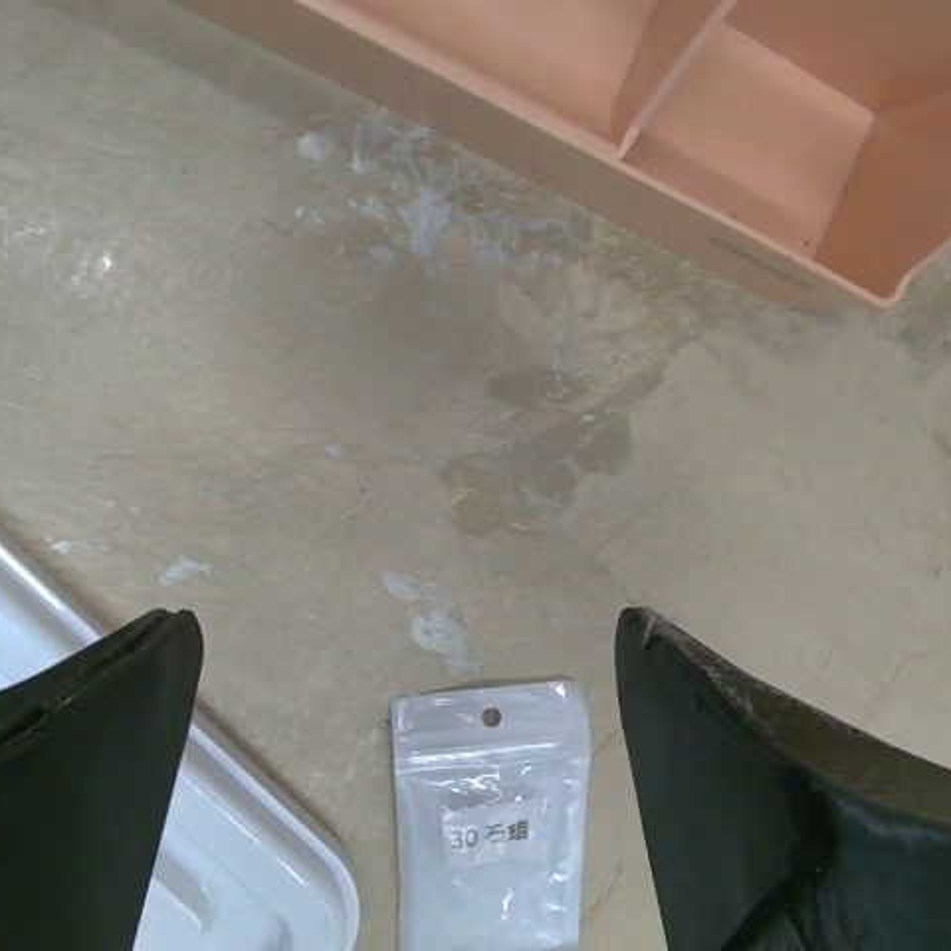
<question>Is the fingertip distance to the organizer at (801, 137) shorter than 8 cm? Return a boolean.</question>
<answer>false</answer>
